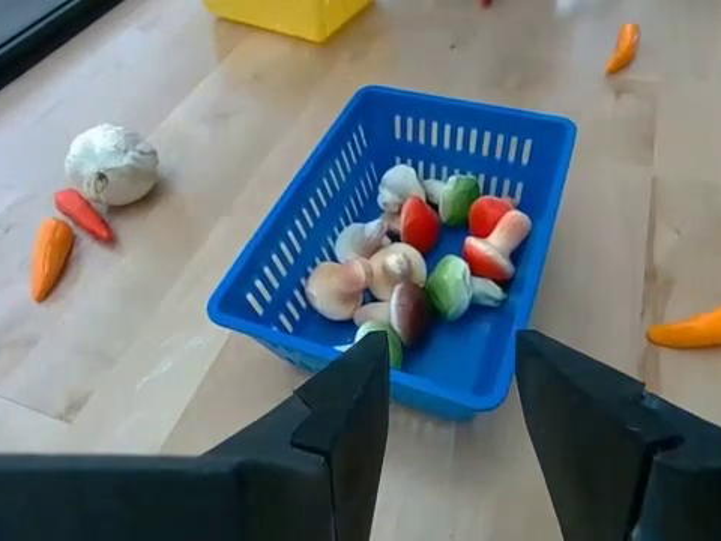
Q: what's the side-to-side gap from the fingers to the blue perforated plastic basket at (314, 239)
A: For the blue perforated plastic basket at (314, 239): 5.4cm left.
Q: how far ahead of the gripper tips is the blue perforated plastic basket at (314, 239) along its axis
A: Looks like 12.9cm.
